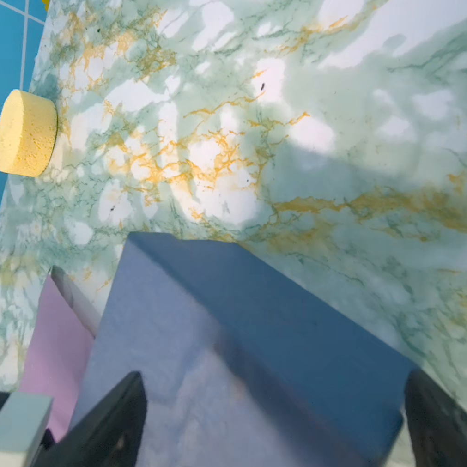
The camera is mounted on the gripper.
[request] How far to the side of the end effector does the gift box at pixel (237, 348) lie?
[reply] Left by 0.4 inches
[request] Sideways distance, fingertips to the round yellow sponge at pixel (26, 133)?
A) right by 11.5 inches
B) left by 11.5 inches
[reply] B
[request] How far should I advance the hand so its fingertips are level with the gift box at pixel (237, 348)?
[reply] 0.4 inches
[request] After a 20 inches push forward along its pointing axis, is the end effector still shy of the round yellow sponge at pixel (26, 133)?
A) No
B) Yes
[reply] A
